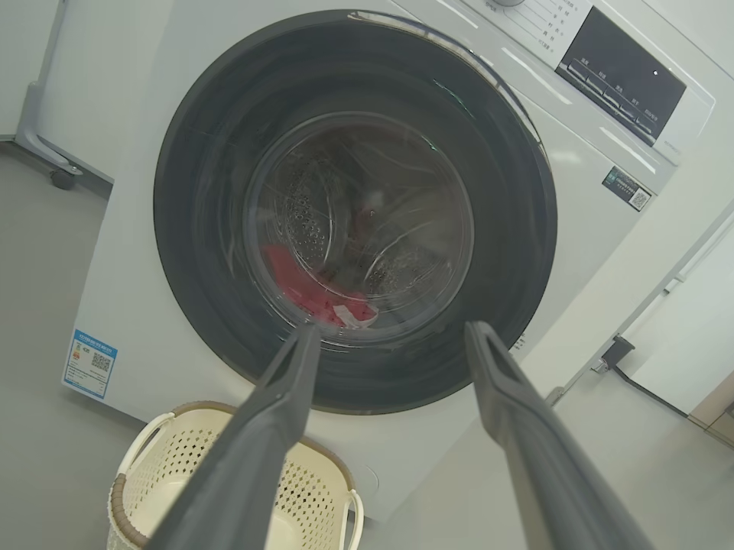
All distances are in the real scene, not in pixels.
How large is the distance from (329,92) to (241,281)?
0.248 m

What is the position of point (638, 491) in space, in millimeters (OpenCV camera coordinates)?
(1034, 825, 1302)

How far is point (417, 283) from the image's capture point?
50.8 centimetres

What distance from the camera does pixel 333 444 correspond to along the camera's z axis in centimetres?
56.7

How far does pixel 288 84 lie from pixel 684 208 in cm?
110.3

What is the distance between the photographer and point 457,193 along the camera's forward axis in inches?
17.56

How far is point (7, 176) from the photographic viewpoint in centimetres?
96.0

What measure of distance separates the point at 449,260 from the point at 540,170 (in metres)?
0.147

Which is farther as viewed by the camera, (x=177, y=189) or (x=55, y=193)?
(x=55, y=193)

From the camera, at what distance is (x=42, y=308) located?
69.0 centimetres

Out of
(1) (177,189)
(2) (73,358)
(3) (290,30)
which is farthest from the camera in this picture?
(2) (73,358)

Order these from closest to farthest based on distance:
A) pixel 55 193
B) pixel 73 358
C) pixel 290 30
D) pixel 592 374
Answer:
1. pixel 290 30
2. pixel 73 358
3. pixel 55 193
4. pixel 592 374

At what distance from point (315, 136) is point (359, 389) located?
32.2cm

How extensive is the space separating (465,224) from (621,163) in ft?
0.622

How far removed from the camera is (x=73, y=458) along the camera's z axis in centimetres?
50.6

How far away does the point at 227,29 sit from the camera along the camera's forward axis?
403 mm

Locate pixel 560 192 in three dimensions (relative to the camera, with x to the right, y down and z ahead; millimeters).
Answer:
(226, -96, 430)

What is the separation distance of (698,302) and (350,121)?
335.3 cm

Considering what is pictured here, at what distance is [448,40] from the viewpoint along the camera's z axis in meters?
0.369

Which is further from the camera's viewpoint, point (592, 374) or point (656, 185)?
point (592, 374)

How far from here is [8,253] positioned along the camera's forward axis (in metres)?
0.754

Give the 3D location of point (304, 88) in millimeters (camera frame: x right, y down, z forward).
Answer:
(-65, -197, 406)
